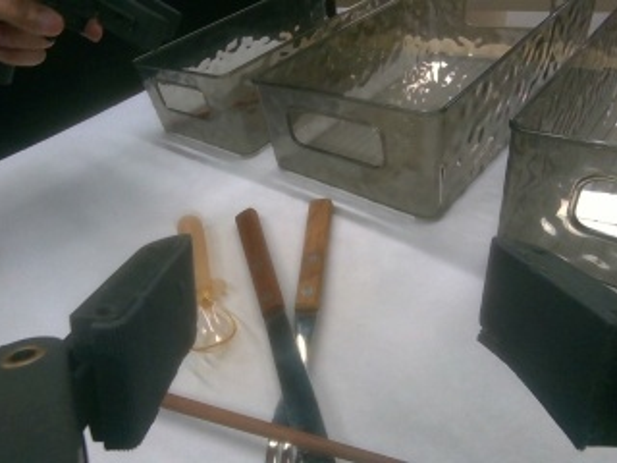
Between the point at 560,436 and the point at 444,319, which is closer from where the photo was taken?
the point at 560,436

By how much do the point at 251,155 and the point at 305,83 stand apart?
0.079m

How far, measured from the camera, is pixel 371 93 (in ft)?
1.373

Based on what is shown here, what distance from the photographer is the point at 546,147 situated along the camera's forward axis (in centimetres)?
18.7

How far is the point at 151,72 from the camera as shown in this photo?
39.7 cm

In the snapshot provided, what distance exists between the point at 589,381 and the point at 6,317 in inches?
12.73

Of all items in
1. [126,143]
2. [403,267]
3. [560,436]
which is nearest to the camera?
[560,436]

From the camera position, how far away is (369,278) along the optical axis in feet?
0.799

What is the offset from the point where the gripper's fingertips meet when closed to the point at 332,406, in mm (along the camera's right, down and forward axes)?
(4, 73, 77)

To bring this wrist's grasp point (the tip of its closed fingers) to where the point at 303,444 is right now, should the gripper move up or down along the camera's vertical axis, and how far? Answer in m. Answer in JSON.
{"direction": "down", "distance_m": 0.080}

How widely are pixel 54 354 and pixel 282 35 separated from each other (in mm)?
554

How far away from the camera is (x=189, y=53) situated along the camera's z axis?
0.454 meters

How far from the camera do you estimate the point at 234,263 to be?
275mm

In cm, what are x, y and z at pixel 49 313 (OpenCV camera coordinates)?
(-17.0, 5.4, 27.0)

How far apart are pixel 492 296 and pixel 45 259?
12.92 inches

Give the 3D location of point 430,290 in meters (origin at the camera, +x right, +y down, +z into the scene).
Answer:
(0.066, 0.032, 0.229)

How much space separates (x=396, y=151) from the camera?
0.250 metres

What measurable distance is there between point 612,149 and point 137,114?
0.479 meters

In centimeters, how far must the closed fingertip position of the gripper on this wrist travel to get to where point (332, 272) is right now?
14.1

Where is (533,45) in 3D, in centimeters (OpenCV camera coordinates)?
(14.9, -12.4, 28.0)

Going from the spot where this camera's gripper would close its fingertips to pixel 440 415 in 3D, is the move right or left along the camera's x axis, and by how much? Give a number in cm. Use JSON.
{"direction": "right", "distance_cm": 4.9}

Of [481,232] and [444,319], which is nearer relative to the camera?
[444,319]

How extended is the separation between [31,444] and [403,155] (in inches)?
9.04

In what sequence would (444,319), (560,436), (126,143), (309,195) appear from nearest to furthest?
(560,436) < (444,319) < (309,195) < (126,143)

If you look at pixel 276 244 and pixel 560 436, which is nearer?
pixel 560 436

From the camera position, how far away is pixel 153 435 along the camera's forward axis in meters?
0.194

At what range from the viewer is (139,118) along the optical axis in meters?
0.494
